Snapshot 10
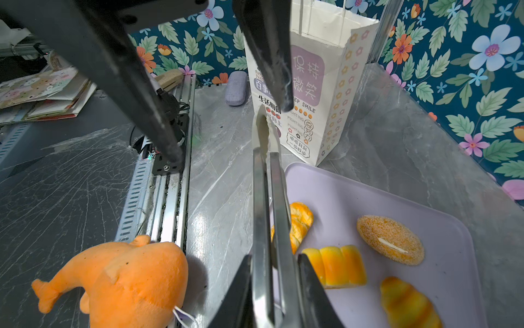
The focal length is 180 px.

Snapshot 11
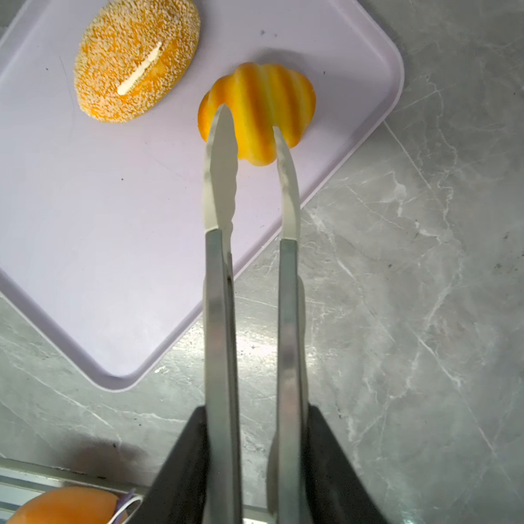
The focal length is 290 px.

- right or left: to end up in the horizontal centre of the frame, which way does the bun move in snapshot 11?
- right
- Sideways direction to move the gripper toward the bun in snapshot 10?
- right
